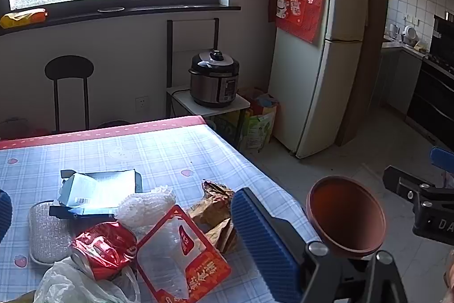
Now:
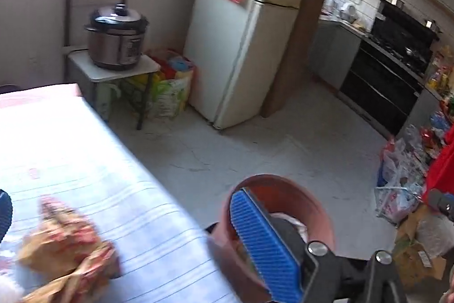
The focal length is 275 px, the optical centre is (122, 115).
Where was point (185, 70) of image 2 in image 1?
[270, 106]
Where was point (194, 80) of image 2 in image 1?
[278, 115]
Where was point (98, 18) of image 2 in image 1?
[199, 62]
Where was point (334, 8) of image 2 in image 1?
[396, 33]
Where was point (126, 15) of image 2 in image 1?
[222, 60]
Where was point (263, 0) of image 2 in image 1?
[331, 38]
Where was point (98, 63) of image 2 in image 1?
[199, 102]
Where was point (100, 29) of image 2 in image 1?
[202, 72]
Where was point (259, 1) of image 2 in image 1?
[328, 39]
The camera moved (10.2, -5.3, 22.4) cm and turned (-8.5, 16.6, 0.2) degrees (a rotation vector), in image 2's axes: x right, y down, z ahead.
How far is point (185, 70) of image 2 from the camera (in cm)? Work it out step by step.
Match in image 1: (270, 106)
Lens distortion: too large to triangulate
Depth by eye: about 165.2 cm
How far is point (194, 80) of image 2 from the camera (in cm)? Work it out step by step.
Match in image 1: (278, 115)
Lens distortion: too large to triangulate
Depth by eye: about 175.0 cm
